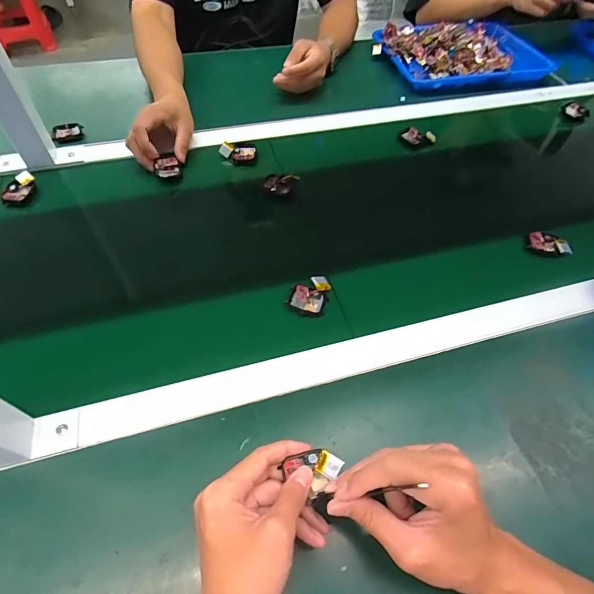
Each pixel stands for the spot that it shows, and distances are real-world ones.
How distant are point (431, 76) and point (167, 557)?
2.935 ft

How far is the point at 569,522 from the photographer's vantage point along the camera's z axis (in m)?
0.35

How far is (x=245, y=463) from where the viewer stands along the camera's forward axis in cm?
30.4

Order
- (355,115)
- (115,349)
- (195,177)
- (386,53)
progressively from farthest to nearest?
(386,53) > (355,115) > (195,177) > (115,349)

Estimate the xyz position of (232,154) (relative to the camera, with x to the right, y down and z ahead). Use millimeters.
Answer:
(-103, -229, 618)

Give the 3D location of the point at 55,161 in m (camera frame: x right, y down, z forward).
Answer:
(-0.368, -0.206, 0.587)

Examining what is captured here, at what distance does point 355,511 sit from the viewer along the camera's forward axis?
0.29m

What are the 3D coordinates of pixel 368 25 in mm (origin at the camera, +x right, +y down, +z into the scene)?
(367, -1390, 1973)

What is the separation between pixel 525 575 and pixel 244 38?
1040 mm

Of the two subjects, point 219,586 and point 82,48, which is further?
point 82,48

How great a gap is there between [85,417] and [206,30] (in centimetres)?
85.7

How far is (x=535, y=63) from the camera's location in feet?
2.77

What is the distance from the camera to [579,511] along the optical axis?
0.35 m

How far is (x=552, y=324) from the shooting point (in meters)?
0.44

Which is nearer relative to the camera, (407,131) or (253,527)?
(253,527)

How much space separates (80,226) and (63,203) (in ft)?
0.23

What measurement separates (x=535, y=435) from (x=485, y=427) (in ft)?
0.16

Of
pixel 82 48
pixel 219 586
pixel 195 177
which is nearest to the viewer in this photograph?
pixel 219 586

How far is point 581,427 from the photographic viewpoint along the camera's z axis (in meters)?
0.39

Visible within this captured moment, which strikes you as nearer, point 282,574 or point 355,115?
point 282,574

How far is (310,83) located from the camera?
2.282 ft

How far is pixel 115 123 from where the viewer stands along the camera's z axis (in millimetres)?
644

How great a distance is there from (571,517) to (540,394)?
0.369 ft
